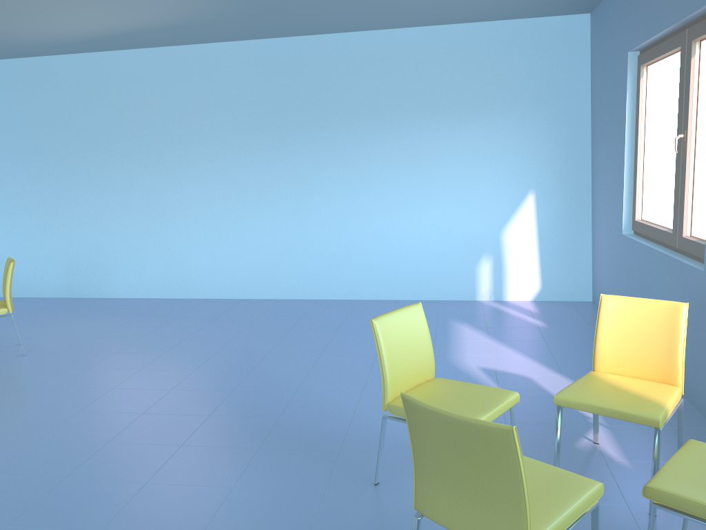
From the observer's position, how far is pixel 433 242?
565 cm

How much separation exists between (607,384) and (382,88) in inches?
153

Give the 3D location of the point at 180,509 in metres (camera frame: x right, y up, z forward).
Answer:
(-0.68, -0.96, 2.40)

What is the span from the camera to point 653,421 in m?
2.17

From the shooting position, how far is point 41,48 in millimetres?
5833

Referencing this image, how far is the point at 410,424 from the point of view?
166 centimetres

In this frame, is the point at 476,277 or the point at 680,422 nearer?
the point at 680,422

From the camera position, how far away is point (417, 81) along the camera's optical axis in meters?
5.61

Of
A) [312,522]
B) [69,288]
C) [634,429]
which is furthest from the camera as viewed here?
[69,288]

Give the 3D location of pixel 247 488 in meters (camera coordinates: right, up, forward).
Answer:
(-0.44, -0.93, 2.54)

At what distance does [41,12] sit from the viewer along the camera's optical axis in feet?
14.8

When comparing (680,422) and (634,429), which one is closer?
(680,422)

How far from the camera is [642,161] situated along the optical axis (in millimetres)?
4222

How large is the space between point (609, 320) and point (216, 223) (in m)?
4.28

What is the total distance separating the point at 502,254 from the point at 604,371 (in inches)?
117

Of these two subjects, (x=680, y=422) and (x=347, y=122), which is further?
(x=347, y=122)

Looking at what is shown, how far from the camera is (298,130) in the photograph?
19.1 feet

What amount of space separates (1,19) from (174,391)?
3263 millimetres

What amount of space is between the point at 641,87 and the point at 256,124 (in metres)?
3.36

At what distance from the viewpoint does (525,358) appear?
3994 mm

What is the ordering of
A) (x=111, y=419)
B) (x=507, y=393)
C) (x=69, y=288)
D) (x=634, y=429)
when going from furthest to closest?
(x=69, y=288)
(x=111, y=419)
(x=634, y=429)
(x=507, y=393)

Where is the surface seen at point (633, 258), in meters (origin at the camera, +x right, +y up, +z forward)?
(1.91, 0.04, 4.16)

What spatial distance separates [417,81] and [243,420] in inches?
144
